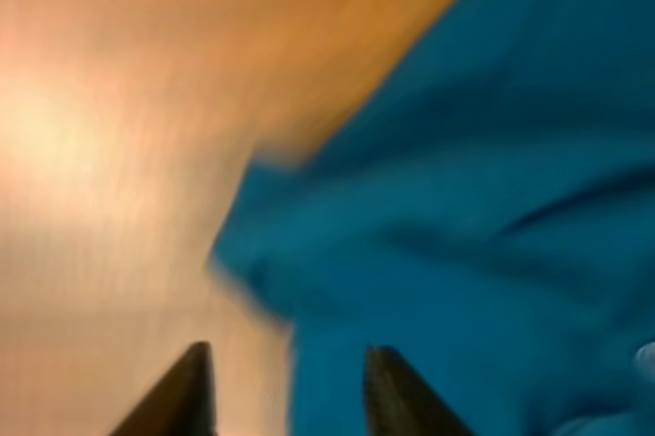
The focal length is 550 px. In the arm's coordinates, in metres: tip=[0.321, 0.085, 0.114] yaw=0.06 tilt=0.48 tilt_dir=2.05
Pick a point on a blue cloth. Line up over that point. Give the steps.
Blue cloth: pixel (565, 205)
Going straight down, the gripper lands at: (367, 260)
Gap right in the picture ≈ 0.074 m
Gap up in the picture ≈ 0.024 m
Picture right, in the arm's axes = (cos(yaw), sin(yaw)) = (cos(0.06), sin(0.06)) = (0.998, 0.060)
Picture up, in the arm's axes = (-sin(yaw), cos(yaw)) = (-0.060, 0.998)
Move = gap right * picture right + gap up * picture up = 0.074 * (0.998, 0.060) + 0.024 * (-0.060, 0.998) = (0.072, 0.028) m
New position = tip + move = (0.321, 0.085) + (0.072, 0.028) = (0.393, 0.113) m
Length of the move = sqrt(0.072^2 + 0.028^2) = 0.077 m
Lined up already (within 0.02 m)? 0.077 >= 0.02, so no
